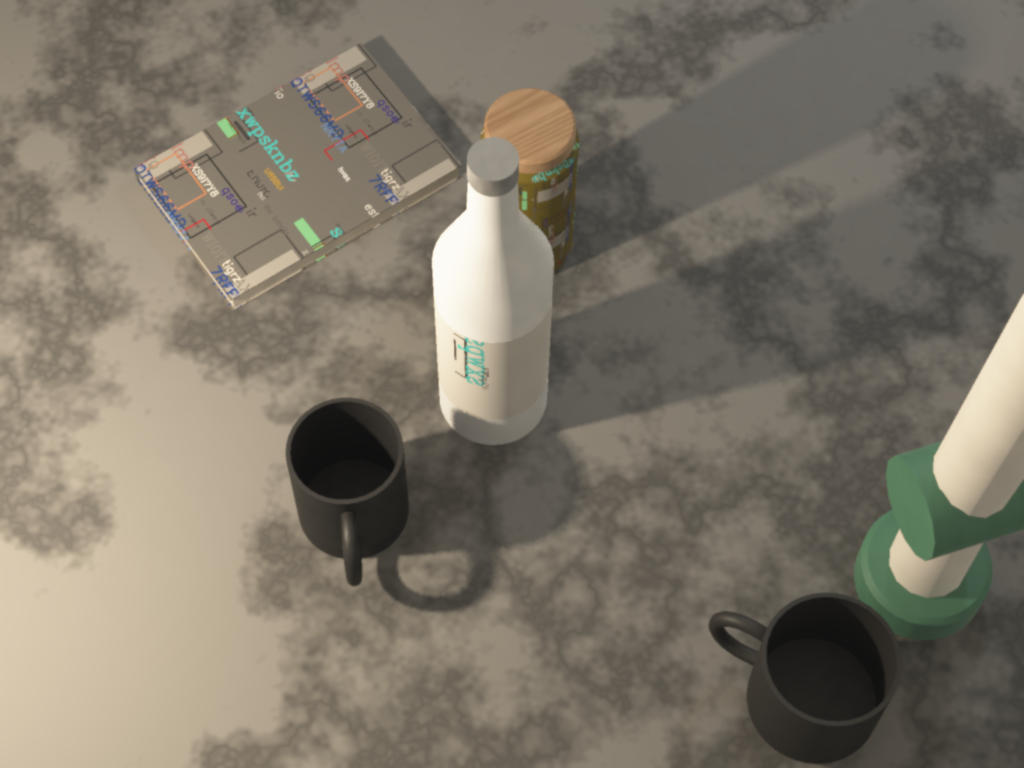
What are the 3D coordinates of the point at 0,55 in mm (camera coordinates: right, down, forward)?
(-397, -255, 1531)

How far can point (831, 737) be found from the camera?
1.226 meters

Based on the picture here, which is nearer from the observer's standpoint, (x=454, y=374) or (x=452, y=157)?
(x=454, y=374)

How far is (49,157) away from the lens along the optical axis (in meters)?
1.488

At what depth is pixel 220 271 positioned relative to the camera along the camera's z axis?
142.4 centimetres

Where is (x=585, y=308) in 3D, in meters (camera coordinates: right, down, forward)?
(0.053, -0.055, 1.431)

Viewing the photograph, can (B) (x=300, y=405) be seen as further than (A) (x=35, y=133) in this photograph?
No

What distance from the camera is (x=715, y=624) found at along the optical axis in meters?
1.263

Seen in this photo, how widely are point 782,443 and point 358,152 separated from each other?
38.3 centimetres

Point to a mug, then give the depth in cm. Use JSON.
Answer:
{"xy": [816, 674], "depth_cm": 130.1}

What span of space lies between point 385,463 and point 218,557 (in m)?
0.130

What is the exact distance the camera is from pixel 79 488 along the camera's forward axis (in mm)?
1363

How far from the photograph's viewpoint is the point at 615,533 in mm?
1350

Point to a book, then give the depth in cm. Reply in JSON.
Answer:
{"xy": [297, 175], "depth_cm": 146.3}

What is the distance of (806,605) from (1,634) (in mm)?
531

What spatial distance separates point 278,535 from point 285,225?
0.239 m

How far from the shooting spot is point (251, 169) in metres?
1.465

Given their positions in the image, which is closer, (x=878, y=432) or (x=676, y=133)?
(x=878, y=432)

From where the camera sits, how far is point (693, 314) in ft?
4.691
